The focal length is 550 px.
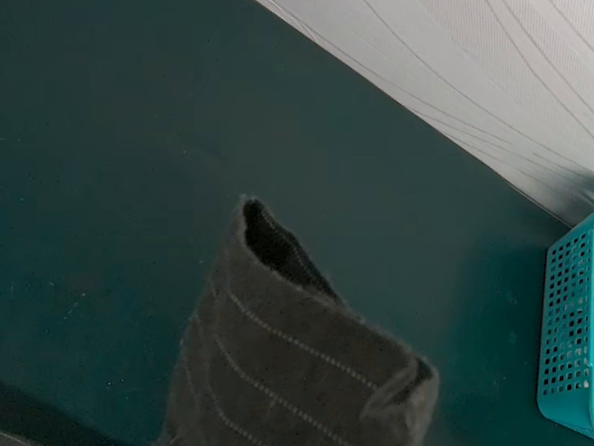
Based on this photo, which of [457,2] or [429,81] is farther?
[429,81]

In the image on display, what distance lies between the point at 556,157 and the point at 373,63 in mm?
240

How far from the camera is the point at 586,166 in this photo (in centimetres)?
59.4

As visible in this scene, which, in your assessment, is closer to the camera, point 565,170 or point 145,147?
point 145,147

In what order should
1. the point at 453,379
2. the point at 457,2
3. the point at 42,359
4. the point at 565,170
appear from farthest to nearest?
the point at 565,170, the point at 453,379, the point at 457,2, the point at 42,359

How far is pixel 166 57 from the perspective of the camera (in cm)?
50.4

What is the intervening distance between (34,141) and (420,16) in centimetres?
33.6

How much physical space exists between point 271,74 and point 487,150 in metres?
0.272

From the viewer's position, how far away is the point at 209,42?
1.726ft

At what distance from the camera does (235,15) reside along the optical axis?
54.7cm

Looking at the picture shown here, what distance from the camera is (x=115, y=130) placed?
1.534 ft

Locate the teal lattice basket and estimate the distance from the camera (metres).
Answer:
(566,325), 0.563 metres

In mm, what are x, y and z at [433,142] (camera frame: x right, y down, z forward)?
(162, -88, 617)

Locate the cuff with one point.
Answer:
(290, 393)

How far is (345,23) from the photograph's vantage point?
1.784 feet

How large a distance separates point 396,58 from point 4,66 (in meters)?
0.338

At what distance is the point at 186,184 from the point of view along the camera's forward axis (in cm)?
47.9

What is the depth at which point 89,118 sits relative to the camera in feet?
1.516

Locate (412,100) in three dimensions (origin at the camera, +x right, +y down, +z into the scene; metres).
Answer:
(0.133, -0.130, 0.603)
